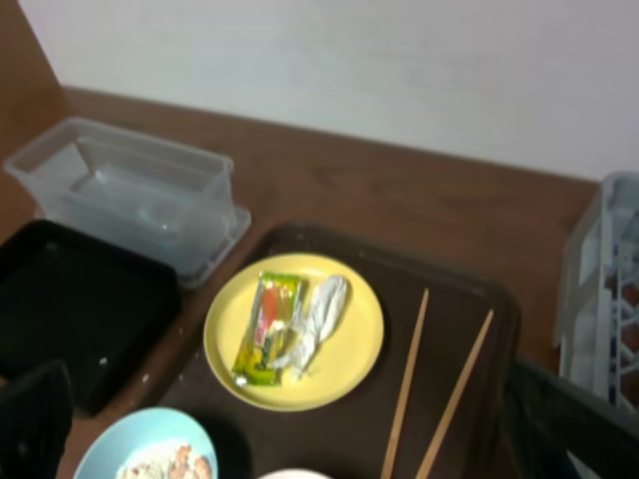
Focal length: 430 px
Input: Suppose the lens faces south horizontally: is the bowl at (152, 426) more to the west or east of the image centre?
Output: east
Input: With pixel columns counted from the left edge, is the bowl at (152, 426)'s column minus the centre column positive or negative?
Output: negative
